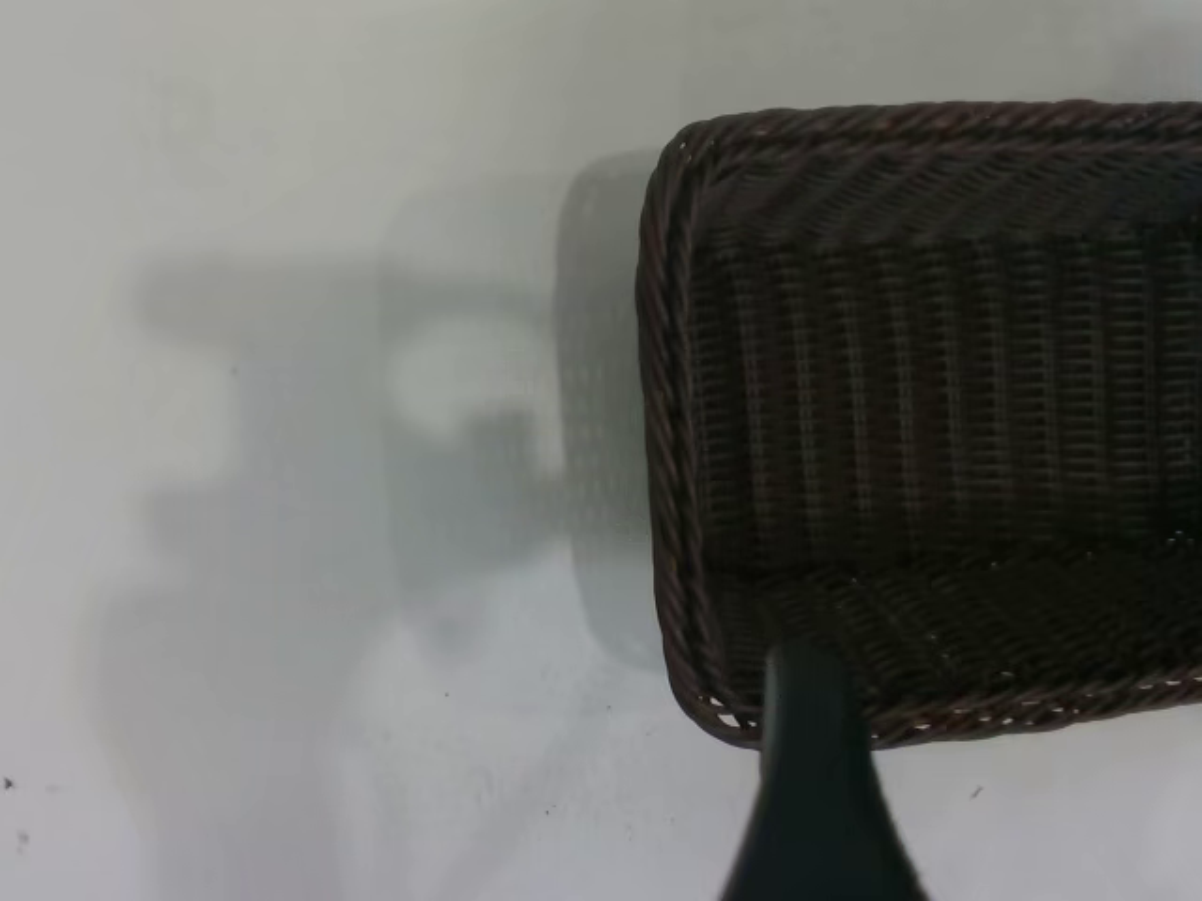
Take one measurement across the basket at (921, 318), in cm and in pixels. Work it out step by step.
True span ≈ 19.5 cm
Opposite edges: (919, 106), (919, 742)
Apparent span = 742 − 106 = 636 px
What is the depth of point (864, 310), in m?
0.456
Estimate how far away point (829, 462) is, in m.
0.456
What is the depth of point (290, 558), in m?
0.433
